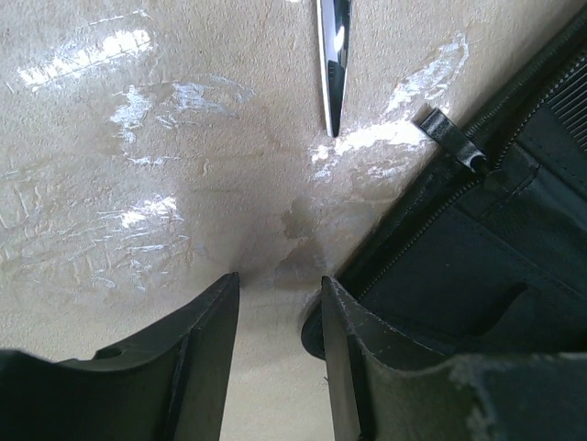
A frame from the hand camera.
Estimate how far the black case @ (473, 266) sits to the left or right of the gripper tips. 8.4 cm to the right.
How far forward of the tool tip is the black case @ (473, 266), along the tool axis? 0.8 cm.
